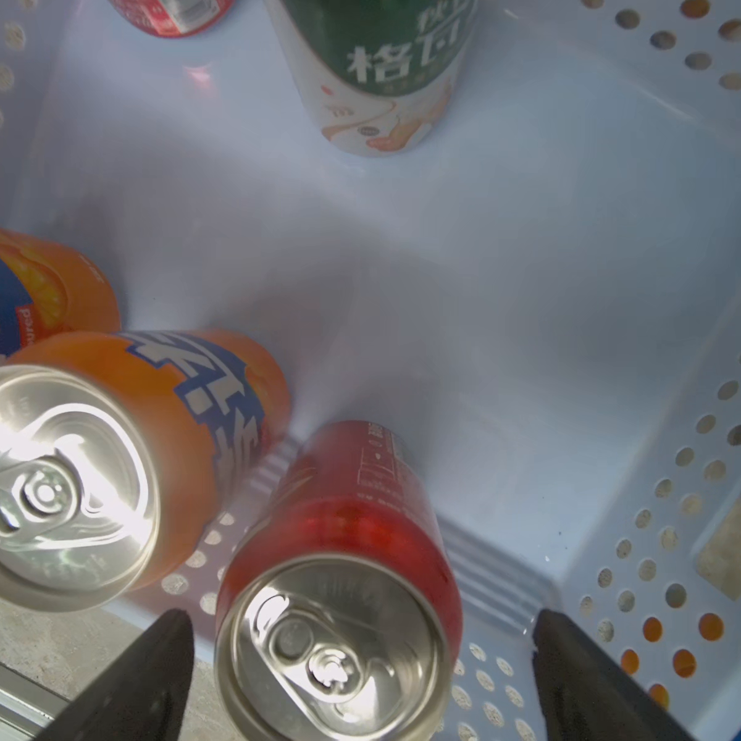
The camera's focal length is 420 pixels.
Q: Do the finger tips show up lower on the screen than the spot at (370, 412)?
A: Yes.
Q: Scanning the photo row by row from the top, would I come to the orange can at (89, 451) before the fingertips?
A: Yes.
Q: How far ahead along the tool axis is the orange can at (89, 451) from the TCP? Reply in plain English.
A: The along-axis distance from the fingertips to the orange can at (89, 451) works out to 1.5 cm.
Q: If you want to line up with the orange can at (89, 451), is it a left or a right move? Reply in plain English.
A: To grasp the orange can at (89, 451), the jaws have to slide left.
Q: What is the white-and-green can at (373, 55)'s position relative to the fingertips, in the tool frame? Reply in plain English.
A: In the end effector's own frame, reaching the white-and-green can at (373, 55) takes a move of 0.2 cm right, 11.2 cm up and 6.6 cm forward.
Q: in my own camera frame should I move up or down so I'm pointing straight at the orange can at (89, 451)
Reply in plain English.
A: Going by the hand-eye camera, the hand must shift toward the orange can at (89, 451) up.
